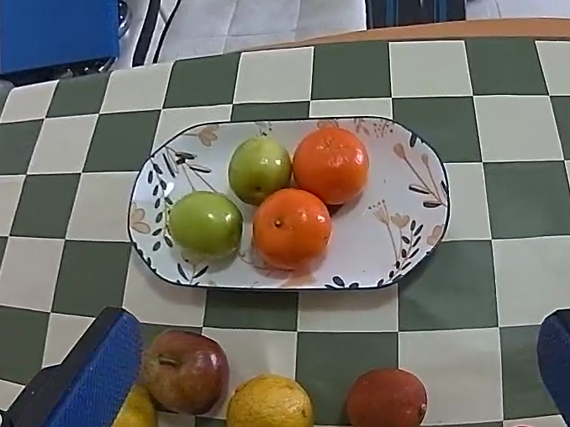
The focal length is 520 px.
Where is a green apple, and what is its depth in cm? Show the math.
Location: (259, 165)
Endpoints: (230, 187), (286, 149)
Apparent size = √((286 - 230)² + (187 - 149)²) = 68 px
Real size ≈ 5.5 cm
Depth = focal length × real size / apparent size = 520 × 5.5 / 68 = 42.1 cm
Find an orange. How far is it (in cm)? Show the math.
Location: (329, 161)
Endpoints: (299, 144), (365, 183)
Apparent size = √((365 - 299)² + (183 - 144)²) = 77 px
Real size ≈ 6.2 cm
Depth = focal length × real size / apparent size = 520 × 6.2 / 77 = 41.9 cm
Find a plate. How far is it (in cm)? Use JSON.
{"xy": [394, 222], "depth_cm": 43.2}
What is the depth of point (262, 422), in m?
0.319
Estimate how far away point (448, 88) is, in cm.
50.6
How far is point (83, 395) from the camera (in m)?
0.081
